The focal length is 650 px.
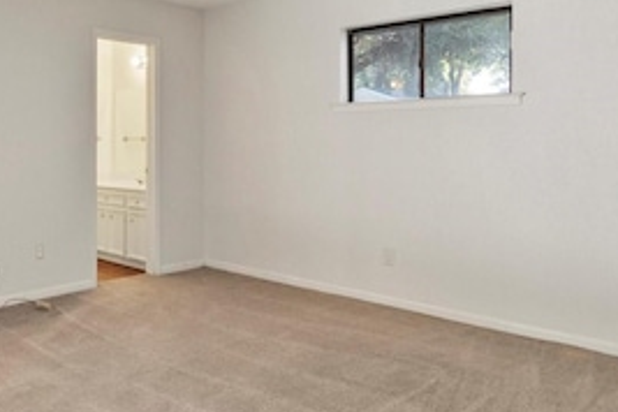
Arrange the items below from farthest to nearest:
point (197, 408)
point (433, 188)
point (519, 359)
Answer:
point (433, 188)
point (519, 359)
point (197, 408)

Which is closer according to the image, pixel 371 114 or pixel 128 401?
pixel 128 401

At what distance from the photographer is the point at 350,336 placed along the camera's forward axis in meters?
4.24

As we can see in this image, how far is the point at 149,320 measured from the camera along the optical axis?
4.31 meters

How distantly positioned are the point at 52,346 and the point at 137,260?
235 cm

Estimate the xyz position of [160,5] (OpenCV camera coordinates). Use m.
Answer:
(-1.31, -1.77, 5.44)

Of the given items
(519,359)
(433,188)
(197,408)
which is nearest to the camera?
(197,408)

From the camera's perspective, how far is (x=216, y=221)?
19.8 ft

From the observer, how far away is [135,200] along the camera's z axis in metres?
5.96

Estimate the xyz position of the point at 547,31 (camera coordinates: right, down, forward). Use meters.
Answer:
(1.39, -1.08, 4.24)

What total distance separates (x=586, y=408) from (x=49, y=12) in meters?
4.09

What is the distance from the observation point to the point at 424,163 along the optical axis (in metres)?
4.81

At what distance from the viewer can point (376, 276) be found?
16.8 feet

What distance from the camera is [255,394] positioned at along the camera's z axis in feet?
10.6

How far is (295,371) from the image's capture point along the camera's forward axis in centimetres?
357

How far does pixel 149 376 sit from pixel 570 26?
3155 millimetres

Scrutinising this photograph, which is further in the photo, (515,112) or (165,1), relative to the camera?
(165,1)

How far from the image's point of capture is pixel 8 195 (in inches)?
172

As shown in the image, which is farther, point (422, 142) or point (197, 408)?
point (422, 142)

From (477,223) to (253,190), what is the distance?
6.34ft

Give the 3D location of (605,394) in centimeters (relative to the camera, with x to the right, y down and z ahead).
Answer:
(134, 87, 356)

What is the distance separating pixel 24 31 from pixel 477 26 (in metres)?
3.19

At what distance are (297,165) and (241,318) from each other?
1.49 metres
